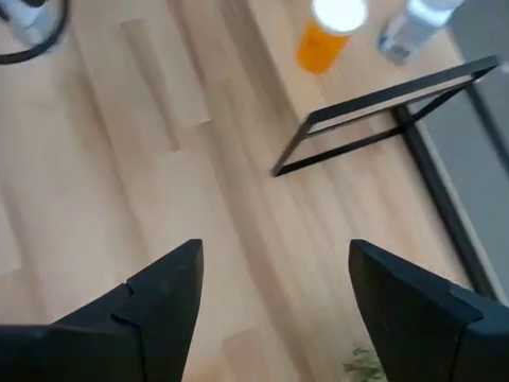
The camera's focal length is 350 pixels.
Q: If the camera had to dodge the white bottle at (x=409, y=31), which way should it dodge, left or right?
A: Left
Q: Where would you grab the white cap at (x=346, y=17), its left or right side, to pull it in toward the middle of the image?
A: Left
